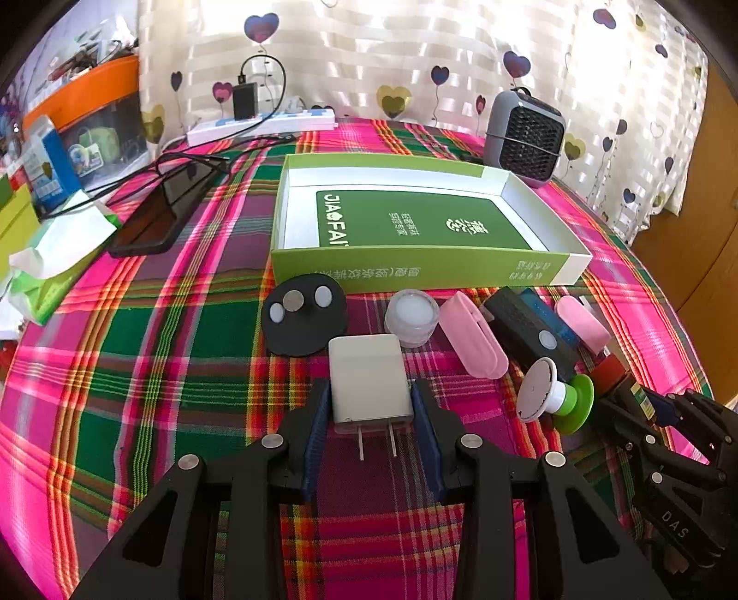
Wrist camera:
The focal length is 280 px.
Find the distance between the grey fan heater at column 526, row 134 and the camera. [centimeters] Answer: ~27.3 cm
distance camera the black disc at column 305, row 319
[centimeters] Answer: ~13.1 cm
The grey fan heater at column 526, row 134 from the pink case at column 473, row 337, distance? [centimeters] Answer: ~32.2 cm
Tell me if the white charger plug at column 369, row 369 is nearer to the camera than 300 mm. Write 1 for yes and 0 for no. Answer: 1
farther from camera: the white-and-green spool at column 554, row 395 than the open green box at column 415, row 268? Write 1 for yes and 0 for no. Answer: 0
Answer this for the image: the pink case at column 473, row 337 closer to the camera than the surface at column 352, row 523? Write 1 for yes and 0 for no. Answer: 0
